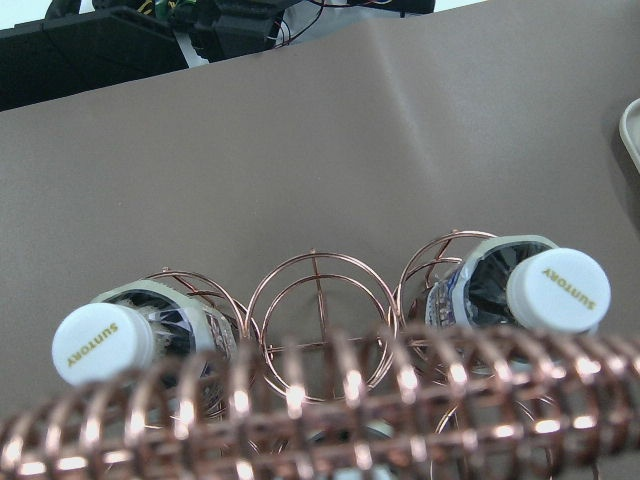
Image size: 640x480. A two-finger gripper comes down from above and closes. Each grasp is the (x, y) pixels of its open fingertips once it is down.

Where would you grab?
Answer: [[351, 280], [368, 255]]

